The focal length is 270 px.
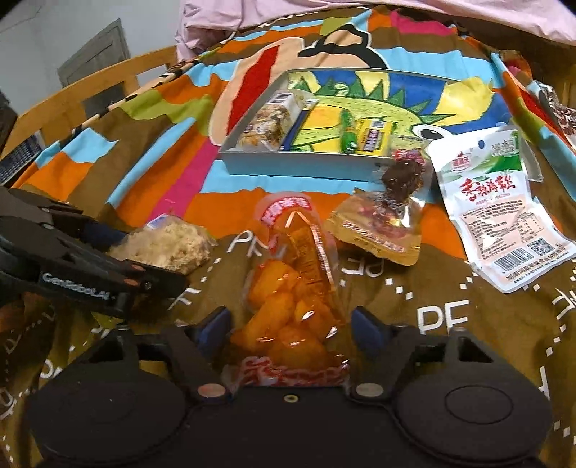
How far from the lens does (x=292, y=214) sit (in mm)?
159

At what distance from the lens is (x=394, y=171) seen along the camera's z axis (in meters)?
0.195

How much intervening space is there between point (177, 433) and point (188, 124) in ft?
1.286

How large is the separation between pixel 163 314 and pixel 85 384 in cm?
12.0

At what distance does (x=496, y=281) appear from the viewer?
0.145 metres

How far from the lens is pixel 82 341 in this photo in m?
0.137

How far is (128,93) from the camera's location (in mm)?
514

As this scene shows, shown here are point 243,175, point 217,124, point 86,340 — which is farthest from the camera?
point 217,124

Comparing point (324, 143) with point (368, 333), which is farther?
point (324, 143)

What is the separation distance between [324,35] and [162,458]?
60.2 cm

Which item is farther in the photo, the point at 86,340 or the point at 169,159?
the point at 169,159

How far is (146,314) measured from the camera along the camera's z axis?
0.159m

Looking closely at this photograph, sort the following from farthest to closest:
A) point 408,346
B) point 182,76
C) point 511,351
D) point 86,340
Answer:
point 182,76, point 86,340, point 511,351, point 408,346

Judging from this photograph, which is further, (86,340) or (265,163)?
(265,163)

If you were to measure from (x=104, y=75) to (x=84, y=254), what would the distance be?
2.057ft

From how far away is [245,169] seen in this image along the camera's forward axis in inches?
11.45

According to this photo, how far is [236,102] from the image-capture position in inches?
16.06

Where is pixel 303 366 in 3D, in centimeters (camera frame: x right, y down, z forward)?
(0.5, 5.1, 10.8)

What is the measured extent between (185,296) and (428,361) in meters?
0.152

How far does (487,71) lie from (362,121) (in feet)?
1.062

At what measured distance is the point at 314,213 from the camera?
0.548ft

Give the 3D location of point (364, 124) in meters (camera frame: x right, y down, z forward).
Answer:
(0.090, -0.152, 0.297)

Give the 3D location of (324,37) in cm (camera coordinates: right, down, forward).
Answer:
(6.4, -40.6, 39.9)
